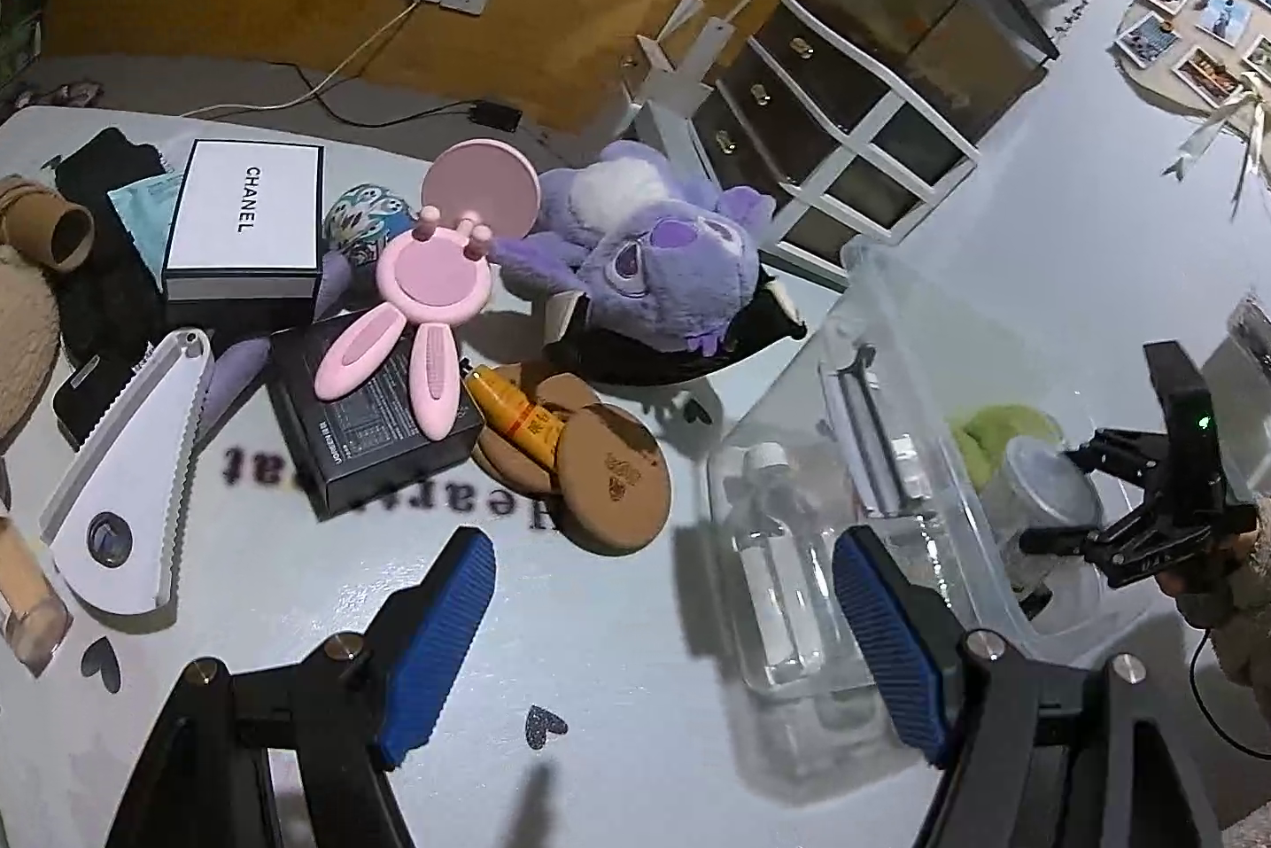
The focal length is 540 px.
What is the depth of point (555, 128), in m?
1.010
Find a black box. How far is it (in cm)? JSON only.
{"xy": [356, 447], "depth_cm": 24.5}
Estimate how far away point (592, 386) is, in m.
0.410
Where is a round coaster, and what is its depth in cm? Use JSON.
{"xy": [612, 474], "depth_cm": 34.2}
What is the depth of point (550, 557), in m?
0.315
